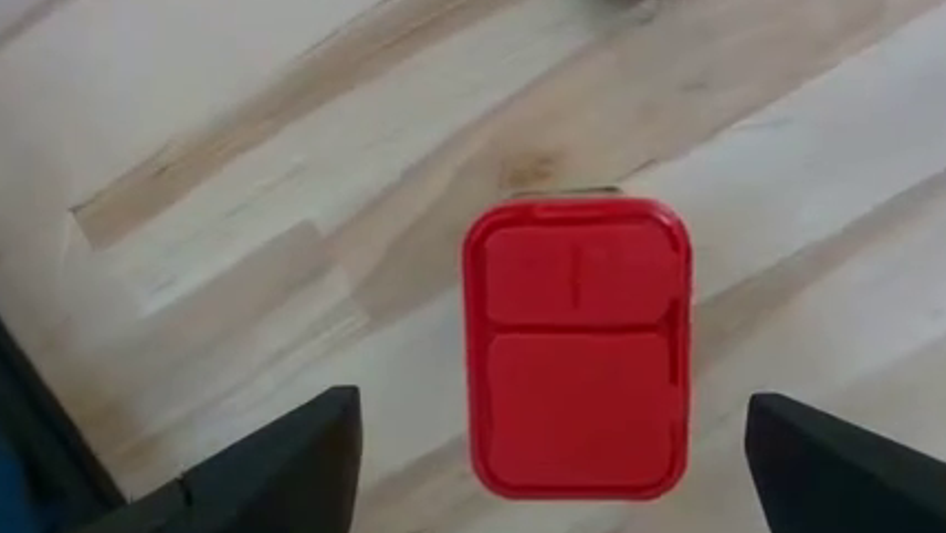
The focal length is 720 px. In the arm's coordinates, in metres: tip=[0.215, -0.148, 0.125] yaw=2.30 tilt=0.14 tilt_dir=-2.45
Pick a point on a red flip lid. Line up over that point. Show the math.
Red flip lid: at (575, 257)
Going straight down, the gripper lands at: (537, 341)
Gap right in the picture ~ 0.008 m
Gap up in the picture ~ 0.018 m
Picture right, in the arm's axes = (cos(yaw), sin(yaw)) = (cos(2.30), sin(2.30)) = (-0.666, 0.746)
Picture up, in the arm's axes = (-sin(yaw), cos(yaw)) = (-0.746, -0.666)
Move = gap right * picture right + gap up * picture up = 0.008 * (-0.666, 0.746) + 0.018 * (-0.746, -0.666) = (-0.019, -0.006) m
Target = tip + move = (0.215, -0.148) + (-0.019, -0.006) = (0.196, -0.154) m
Distance to move = sqrt((-0.019)**2 + (-0.006)**2) = 0.01992 m
Lined up before the move (within 0.02 m)? 0.01992 < 0.02, so yes
